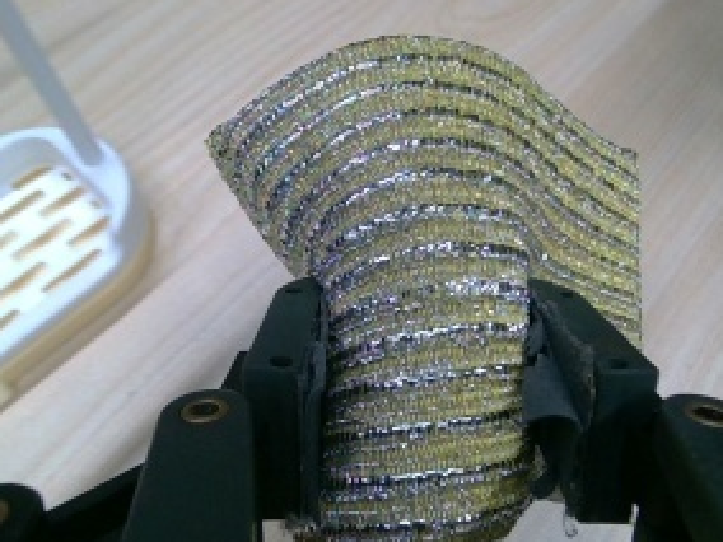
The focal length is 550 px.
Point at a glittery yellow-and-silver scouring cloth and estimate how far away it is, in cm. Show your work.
Location: (431, 189)
Edge pixels: (401, 39), (496, 537)
Span in the image = √((496 − 401)² + (537 − 39)²) = 507 px
True span ≈ 8.4 cm
Distance from the camera = focal length × true span / span in the image = 550 × 8.4 / 507 = 9.1 cm
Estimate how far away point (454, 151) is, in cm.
9.4
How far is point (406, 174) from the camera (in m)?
0.092
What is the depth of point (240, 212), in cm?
21.3
